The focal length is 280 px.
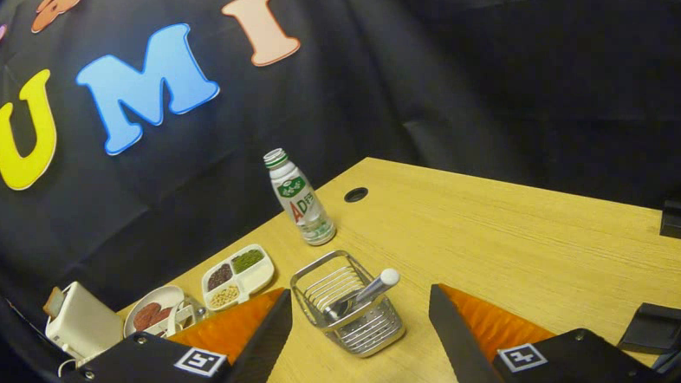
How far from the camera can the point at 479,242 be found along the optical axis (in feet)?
1.052

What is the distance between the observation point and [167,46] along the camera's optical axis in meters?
0.584

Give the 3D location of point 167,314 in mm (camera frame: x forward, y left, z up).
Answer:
(407, 324, -263)

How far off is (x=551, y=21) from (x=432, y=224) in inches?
21.82

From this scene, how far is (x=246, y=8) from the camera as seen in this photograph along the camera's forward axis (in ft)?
2.234

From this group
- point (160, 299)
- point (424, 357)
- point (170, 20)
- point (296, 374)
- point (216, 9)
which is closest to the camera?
point (424, 357)

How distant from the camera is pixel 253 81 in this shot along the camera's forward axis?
734mm

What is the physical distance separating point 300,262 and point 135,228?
48.1 cm

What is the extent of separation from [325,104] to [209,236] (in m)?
0.560

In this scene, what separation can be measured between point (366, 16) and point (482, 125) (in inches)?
21.23

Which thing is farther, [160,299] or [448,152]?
[448,152]

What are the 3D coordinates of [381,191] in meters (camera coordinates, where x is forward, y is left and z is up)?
(0.571, -0.083, -0.001)

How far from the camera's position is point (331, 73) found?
83.8 cm

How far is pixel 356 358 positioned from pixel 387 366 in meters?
0.037

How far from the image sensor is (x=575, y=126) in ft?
1.566

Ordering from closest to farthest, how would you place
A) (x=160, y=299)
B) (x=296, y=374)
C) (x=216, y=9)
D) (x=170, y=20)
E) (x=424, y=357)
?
(x=424, y=357), (x=296, y=374), (x=160, y=299), (x=170, y=20), (x=216, y=9)

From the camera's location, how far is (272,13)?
72.7cm

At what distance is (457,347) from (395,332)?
16.3cm

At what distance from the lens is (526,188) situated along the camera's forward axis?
366 millimetres

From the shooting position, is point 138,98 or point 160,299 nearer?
point 160,299

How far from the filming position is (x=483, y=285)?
0.852 feet

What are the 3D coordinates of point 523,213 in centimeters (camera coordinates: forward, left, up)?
(32.3, -24.3, -3.7)
